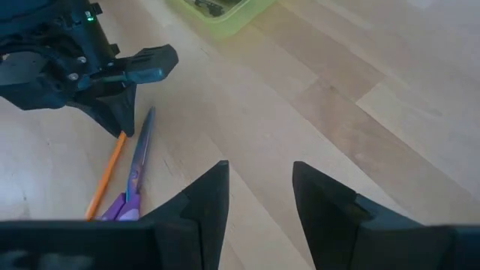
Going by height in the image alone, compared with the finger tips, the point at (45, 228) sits lower.
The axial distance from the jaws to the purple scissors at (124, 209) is 11.9 cm.
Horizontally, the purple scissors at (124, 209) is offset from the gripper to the left.
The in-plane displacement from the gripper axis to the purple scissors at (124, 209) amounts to 13.4 cm to the left and 11.1 cm down.
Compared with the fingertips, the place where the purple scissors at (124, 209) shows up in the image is lower.
